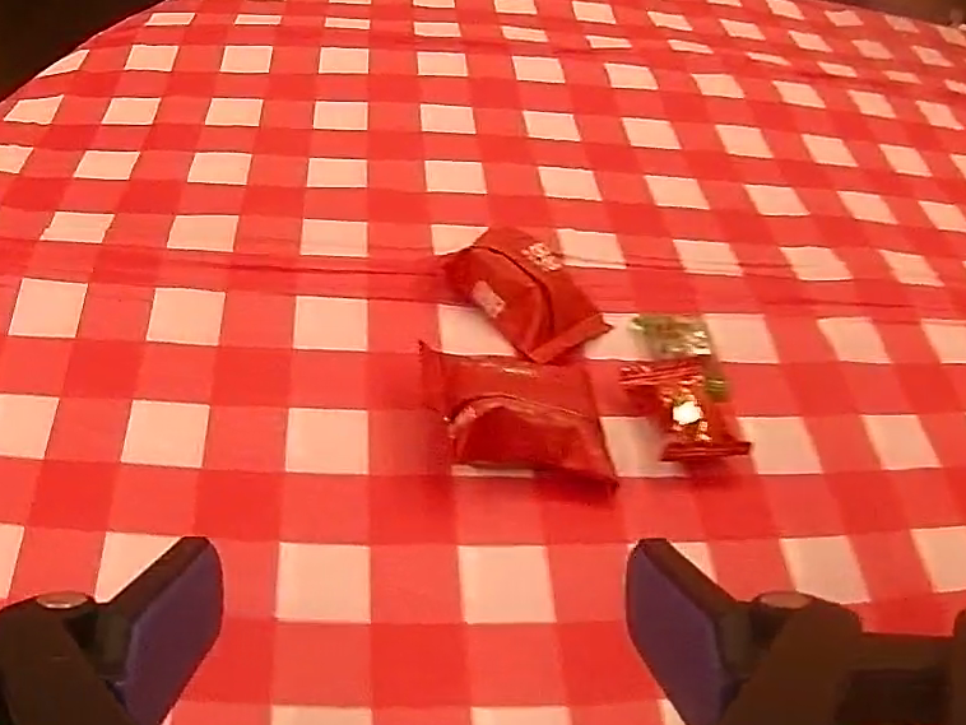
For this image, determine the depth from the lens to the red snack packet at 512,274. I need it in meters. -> 0.356 meters
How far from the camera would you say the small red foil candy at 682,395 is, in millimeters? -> 324 millimeters
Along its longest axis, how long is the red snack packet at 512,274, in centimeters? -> 5.4 centimeters
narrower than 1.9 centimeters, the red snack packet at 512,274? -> no
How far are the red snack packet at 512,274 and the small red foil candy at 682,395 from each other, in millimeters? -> 79 millimeters
